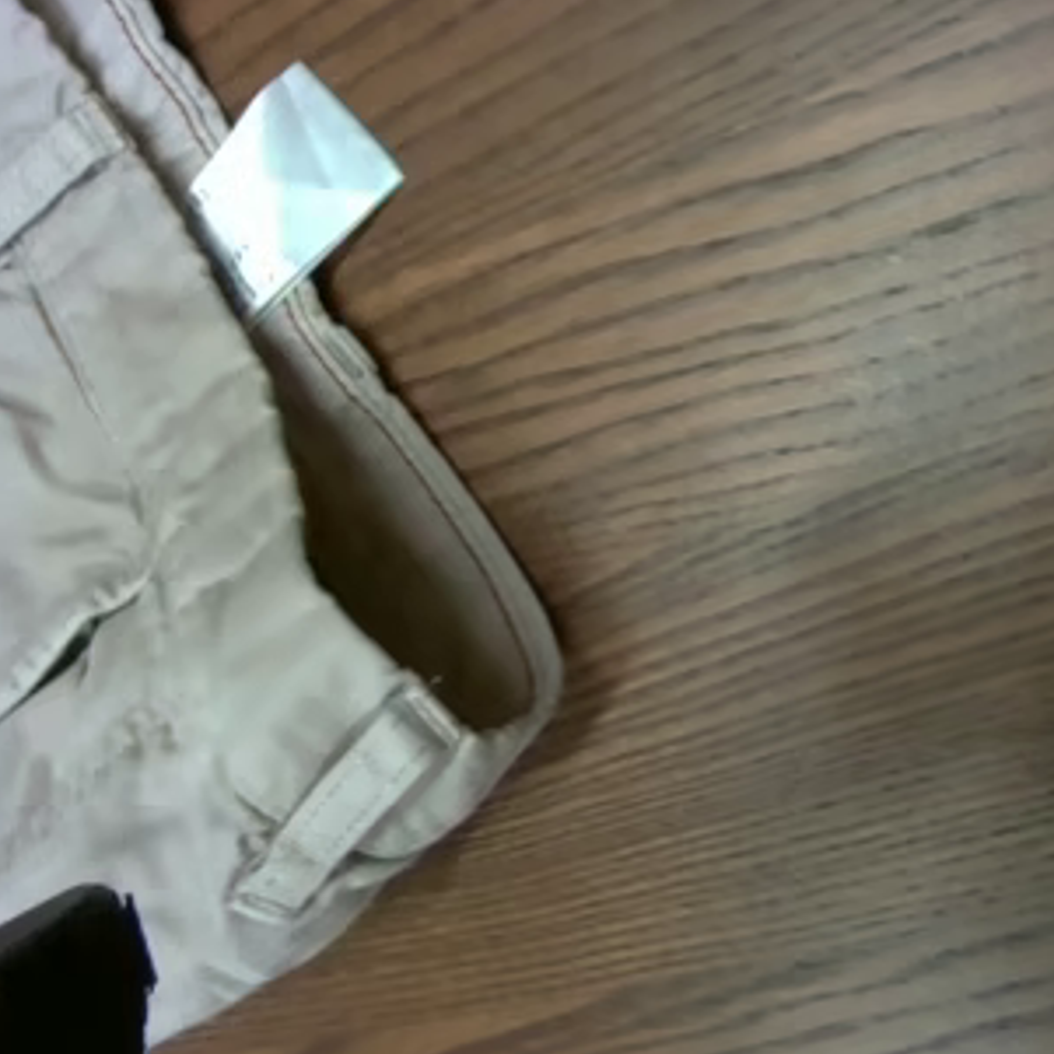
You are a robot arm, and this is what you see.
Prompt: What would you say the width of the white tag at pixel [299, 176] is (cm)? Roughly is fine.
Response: Close to 4 cm.

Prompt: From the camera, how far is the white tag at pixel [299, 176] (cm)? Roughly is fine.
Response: The camera is 25 cm from the white tag at pixel [299, 176].

